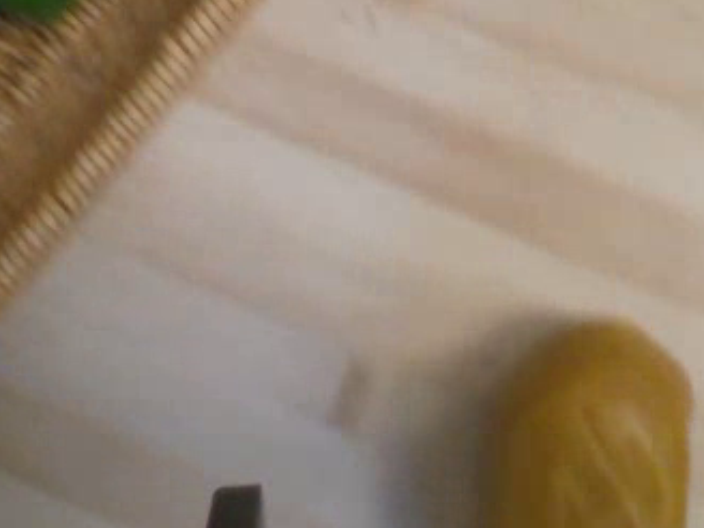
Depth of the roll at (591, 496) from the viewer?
approximately 30.2 centimetres
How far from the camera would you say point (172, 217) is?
approximately 35.8 centimetres
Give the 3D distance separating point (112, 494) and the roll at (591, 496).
approximately 13.5 centimetres
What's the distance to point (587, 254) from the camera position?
approximately 35.3 centimetres
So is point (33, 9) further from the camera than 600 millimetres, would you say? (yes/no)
no
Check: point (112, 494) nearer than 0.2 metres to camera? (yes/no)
no
